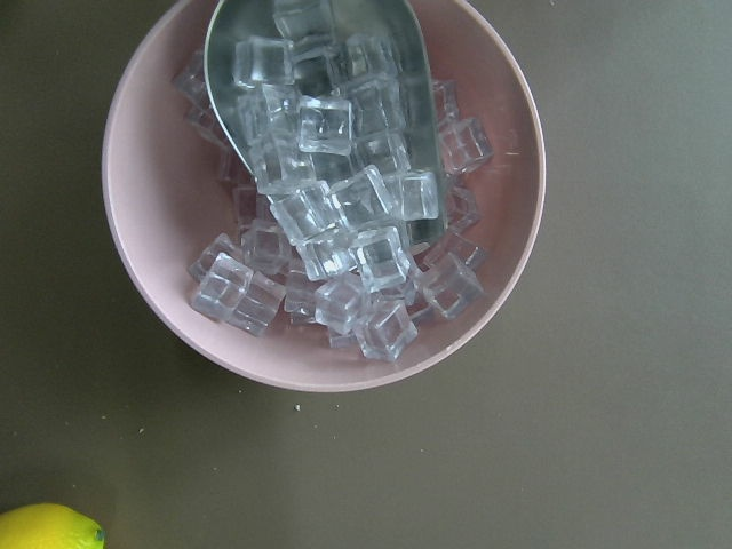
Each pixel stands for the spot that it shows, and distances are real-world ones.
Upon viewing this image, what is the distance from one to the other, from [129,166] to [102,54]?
5.05 inches

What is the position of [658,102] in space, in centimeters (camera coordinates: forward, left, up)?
(34.6, -19.0, 11.2)

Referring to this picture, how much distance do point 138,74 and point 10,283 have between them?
0.579ft

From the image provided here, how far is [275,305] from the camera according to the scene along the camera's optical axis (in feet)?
0.923

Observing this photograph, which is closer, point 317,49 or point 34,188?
point 317,49

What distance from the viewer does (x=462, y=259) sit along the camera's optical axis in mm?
280

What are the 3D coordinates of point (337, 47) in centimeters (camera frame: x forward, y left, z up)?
(25.0, 1.4, 10.6)

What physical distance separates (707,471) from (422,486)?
192mm

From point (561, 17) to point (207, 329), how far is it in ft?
0.960

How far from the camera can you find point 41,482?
0.331 metres

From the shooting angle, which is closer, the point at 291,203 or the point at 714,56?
the point at 291,203

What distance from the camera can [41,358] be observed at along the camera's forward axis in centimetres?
33.0

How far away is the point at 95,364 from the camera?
0.331 metres

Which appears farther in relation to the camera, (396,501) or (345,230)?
(396,501)

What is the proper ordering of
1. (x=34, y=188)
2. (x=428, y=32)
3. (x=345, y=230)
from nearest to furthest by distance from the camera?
(x=345, y=230) → (x=428, y=32) → (x=34, y=188)

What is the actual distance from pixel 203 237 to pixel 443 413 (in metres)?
0.186

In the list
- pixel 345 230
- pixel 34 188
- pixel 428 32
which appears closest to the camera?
pixel 345 230

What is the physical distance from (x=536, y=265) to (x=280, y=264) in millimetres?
169

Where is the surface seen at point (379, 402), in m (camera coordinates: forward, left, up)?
(0.341, -0.008, -0.083)

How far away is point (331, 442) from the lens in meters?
0.340

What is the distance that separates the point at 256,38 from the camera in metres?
0.242

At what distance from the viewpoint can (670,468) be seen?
1.154 feet

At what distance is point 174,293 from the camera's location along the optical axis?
0.257 meters
